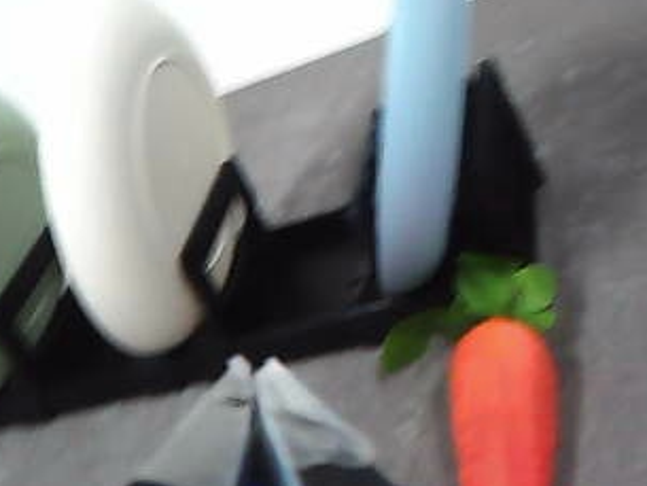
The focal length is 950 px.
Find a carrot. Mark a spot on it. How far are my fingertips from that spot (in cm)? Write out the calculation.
Where the fingertips would meet: at (255, 391), depth ≈ 13.4 cm
Carrot: at (501, 378), depth ≈ 36.5 cm
Ahead = object depth − fingertip depth = 36.5 − 13.4 = 23.1 cm
Right of the fingertips ≈ 9.4 cm
Down from the fingertips ≈ 4.0 cm
Straight-line distance = √(ahead² + right² + down²) = √(23.1² + 9.4² + 4.0²) = 25.3 cm
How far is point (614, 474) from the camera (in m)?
0.350
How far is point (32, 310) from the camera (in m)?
0.590
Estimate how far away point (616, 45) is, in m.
0.598
